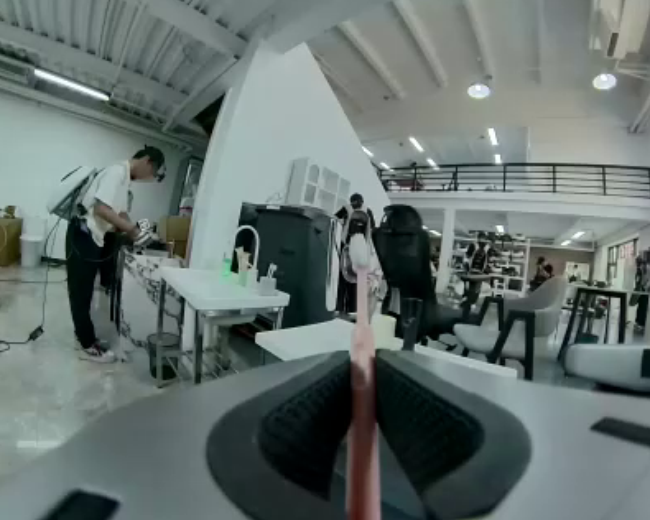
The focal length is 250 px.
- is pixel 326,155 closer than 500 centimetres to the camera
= yes
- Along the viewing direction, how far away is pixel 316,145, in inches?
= 133.8
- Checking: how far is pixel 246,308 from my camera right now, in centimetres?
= 116.6
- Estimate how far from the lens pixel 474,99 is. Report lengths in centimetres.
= 520.1
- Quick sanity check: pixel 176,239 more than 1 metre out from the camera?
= yes
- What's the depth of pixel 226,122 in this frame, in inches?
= 66.2
